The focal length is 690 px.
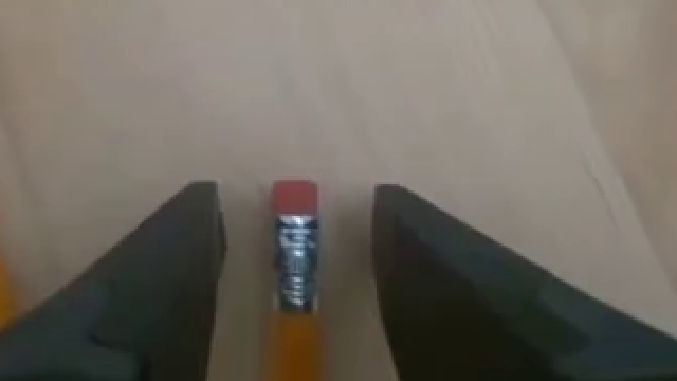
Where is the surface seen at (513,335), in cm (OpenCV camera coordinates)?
(1.6, 1.3, 6.9)

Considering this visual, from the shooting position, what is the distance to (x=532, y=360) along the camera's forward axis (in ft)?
0.218

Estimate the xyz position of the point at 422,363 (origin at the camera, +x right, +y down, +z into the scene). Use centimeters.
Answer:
(1.0, 2.1, 9.1)

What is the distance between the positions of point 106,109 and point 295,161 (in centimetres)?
3.1

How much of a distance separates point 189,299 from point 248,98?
3.7 cm

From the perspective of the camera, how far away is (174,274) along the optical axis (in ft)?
0.249

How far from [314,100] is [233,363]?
42 millimetres

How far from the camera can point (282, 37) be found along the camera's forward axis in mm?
111

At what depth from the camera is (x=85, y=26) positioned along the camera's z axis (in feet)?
0.342

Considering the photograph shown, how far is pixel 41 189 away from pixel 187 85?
28 millimetres

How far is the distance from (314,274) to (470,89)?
4.0cm

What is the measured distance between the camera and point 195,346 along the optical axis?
9.2cm

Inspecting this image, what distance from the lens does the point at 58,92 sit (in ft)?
0.335

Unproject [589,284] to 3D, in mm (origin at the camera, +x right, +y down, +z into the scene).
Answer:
(39, 14, 117)

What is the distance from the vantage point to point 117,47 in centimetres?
10.5

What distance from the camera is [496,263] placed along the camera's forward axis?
0.083 meters

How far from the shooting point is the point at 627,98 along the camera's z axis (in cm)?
12.3
